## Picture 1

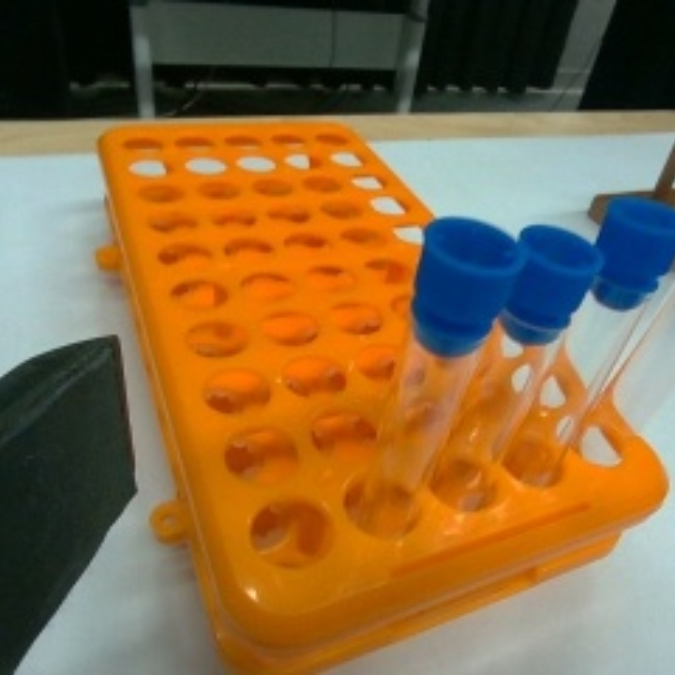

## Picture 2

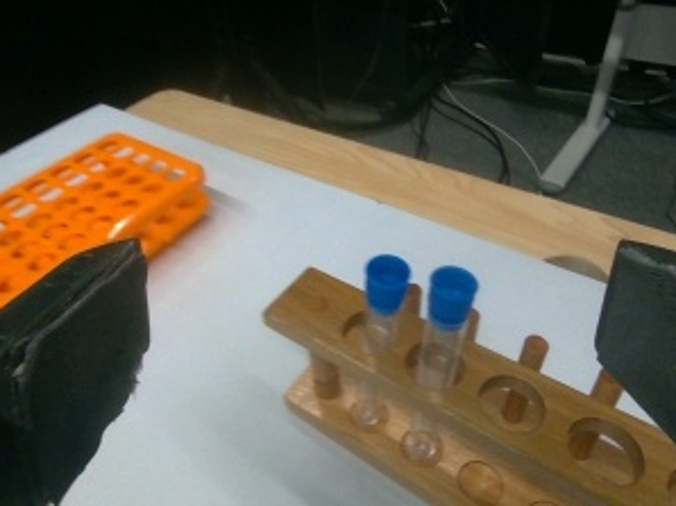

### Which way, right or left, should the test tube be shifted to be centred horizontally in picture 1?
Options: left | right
left

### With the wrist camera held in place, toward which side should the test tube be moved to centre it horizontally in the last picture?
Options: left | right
left

